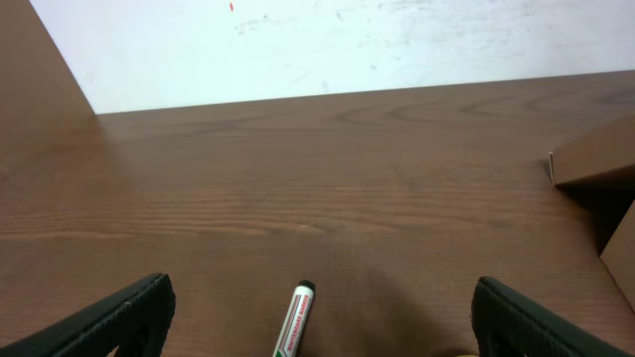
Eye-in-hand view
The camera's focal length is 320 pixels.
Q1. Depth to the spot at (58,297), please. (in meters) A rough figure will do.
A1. 0.30 m, roughly.

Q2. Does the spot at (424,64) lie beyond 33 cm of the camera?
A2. yes

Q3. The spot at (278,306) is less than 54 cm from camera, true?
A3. yes

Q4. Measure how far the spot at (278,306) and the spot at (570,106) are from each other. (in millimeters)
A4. Estimated: 492 mm.

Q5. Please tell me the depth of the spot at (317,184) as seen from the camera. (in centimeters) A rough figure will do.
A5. I'd estimate 39 cm.

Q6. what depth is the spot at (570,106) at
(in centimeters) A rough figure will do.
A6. About 46 cm.

